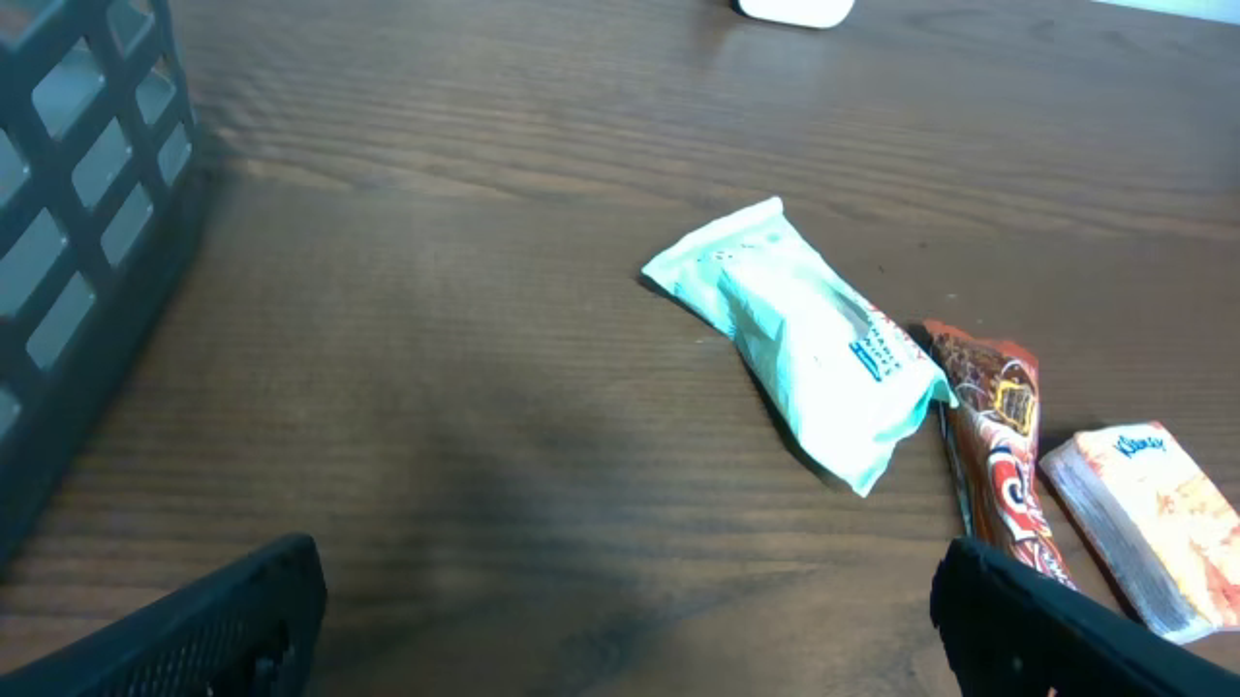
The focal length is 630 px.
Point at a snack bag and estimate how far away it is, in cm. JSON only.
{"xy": [992, 366], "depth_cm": 25.4}
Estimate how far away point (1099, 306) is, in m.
0.336
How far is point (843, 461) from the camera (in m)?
0.225
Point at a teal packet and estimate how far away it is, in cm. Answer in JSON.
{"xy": [855, 380], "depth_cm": 22.9}
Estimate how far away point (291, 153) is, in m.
0.280
